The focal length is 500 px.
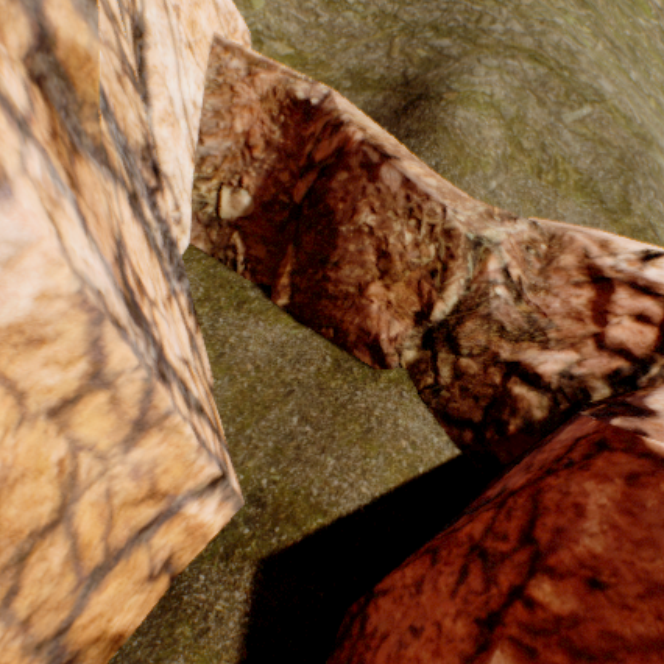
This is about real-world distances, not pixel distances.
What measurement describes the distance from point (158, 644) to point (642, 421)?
19.5 feet

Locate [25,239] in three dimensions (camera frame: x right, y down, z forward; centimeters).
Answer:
(-195, -58, 358)

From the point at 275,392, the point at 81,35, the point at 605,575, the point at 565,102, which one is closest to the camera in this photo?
the point at 605,575

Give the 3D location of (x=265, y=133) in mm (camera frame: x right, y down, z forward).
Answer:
(-1350, -4286, 11562)

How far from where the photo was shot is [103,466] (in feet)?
15.6

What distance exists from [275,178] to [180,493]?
722 cm

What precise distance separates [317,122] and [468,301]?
5520mm

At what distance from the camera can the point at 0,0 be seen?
13.7 ft

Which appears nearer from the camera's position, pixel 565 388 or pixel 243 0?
pixel 565 388

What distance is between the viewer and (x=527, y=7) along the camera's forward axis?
56.0 feet

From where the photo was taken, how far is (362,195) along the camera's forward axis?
9048 mm

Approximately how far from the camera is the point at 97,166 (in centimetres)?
548

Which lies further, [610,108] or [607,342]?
[610,108]

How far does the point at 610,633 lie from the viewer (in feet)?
10.6

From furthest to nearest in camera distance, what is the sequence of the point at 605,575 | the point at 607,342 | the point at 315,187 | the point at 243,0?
1. the point at 243,0
2. the point at 315,187
3. the point at 607,342
4. the point at 605,575

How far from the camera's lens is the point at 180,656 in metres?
5.35

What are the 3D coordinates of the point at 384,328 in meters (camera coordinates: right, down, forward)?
(0.92, -0.04, 8.34)

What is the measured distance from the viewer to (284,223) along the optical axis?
1035 centimetres

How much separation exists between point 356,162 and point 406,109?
4.44m

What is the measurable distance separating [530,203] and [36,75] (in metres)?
9.35

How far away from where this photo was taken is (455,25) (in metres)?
15.7

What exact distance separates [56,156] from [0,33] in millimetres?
852
